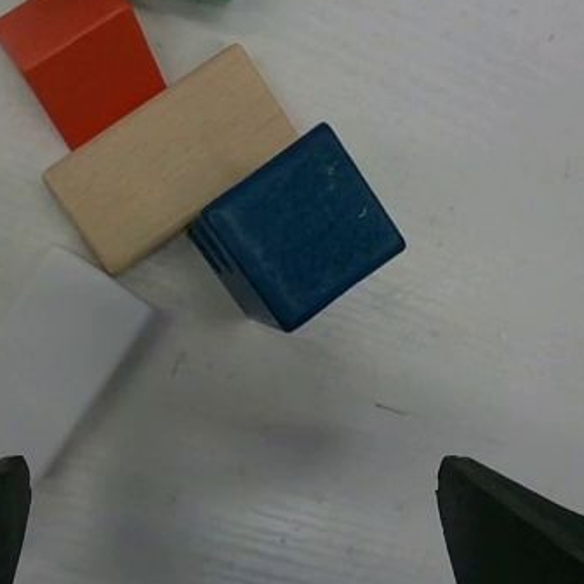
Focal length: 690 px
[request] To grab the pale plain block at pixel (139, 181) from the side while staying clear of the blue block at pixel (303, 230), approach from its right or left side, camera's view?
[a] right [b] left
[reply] [b] left
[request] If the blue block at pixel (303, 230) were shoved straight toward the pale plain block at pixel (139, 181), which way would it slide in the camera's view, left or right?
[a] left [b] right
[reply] [a] left
